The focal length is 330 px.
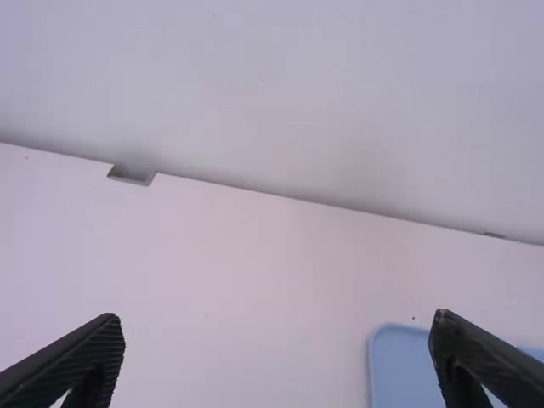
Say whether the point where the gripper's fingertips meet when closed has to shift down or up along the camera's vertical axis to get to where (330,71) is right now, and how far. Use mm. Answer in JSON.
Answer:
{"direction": "up", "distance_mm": 191}

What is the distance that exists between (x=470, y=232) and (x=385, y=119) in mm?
267

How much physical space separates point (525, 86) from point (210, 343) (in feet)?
1.447

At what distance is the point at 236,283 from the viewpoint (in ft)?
1.325

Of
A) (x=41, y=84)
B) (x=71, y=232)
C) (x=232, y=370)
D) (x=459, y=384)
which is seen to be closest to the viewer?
(x=459, y=384)

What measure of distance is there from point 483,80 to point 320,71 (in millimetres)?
178

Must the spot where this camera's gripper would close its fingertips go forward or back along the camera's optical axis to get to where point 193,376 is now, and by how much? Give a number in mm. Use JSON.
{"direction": "forward", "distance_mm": 235}

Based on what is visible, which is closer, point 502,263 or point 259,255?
point 259,255

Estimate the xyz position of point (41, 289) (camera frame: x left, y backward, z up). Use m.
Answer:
(0.256, -0.364, -0.090)

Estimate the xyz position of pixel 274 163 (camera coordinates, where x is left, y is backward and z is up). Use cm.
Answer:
(-0.2, -49.2, 6.5)

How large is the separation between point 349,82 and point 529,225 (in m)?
0.376

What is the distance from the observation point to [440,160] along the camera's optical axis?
44.7cm

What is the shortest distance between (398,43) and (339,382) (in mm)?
360

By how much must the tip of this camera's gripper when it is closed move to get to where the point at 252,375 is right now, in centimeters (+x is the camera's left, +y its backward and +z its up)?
(2.1, -24.4, -13.6)

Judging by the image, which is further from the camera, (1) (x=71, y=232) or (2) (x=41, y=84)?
(2) (x=41, y=84)

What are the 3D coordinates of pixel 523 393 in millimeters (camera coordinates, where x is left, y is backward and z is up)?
(-46, -61, -34)

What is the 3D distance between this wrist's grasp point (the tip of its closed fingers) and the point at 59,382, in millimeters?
52

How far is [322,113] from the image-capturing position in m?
0.420

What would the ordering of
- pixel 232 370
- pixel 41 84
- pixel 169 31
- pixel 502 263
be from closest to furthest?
pixel 232 370 → pixel 169 31 → pixel 41 84 → pixel 502 263

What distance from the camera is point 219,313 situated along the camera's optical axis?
377mm

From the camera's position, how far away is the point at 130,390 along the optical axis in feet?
1.028

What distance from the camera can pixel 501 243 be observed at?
51.3 centimetres

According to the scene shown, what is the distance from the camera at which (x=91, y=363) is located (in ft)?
0.261

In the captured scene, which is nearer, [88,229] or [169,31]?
[169,31]

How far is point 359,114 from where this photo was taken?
16.29 inches

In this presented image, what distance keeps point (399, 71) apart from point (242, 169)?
25.1cm

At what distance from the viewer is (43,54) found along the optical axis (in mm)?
413
